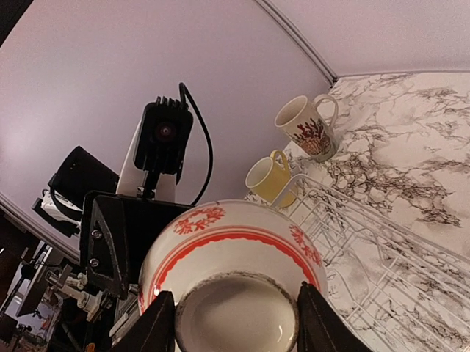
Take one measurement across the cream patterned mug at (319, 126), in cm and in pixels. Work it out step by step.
Physical size ≈ 14.1 cm
Endpoints: (291, 99), (336, 143)
Size in pixels = sqrt((336 - 291)^2 + (143 - 99)^2) = 63 px
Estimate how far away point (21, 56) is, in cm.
52.4
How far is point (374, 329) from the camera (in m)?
0.25
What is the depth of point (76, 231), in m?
0.46
